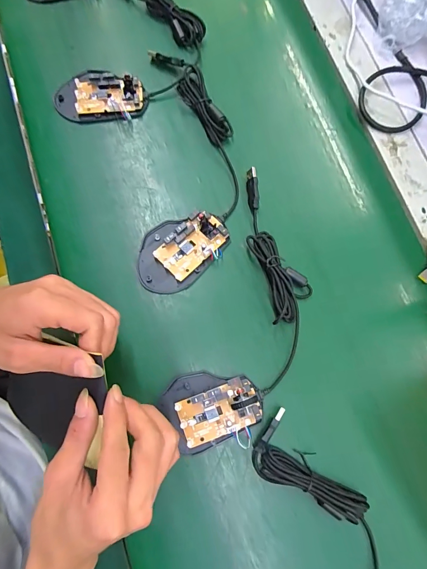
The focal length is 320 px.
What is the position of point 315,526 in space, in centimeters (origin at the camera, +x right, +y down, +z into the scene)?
(9.5, 22.8, 29.1)

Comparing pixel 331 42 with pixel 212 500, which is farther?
pixel 331 42

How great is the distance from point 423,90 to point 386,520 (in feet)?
1.67

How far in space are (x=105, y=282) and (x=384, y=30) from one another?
1.543ft

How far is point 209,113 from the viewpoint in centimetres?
39.9

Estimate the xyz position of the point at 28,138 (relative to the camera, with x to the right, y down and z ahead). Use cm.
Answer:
(-22.9, -17.9, 40.7)

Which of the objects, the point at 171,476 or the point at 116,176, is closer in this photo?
the point at 171,476

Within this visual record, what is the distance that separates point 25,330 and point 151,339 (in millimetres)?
133

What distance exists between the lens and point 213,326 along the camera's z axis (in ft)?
1.13

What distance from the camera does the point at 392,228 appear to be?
1.276 ft

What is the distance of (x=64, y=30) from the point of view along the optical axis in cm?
49.9

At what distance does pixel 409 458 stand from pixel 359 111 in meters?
0.41

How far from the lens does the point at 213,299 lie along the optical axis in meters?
0.35

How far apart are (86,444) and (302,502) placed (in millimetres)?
215

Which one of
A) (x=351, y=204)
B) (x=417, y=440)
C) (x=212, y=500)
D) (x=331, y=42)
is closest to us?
(x=212, y=500)

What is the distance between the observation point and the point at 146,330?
33.7cm

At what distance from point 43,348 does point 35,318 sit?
0.02 metres

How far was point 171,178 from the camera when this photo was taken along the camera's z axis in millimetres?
394

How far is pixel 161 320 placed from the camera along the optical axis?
342mm

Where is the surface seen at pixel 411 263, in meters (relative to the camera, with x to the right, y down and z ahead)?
(0.220, -0.022, 0.378)

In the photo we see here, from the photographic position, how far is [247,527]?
0.29 meters

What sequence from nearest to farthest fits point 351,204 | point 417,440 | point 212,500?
point 212,500 < point 417,440 < point 351,204

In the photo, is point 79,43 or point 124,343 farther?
point 79,43
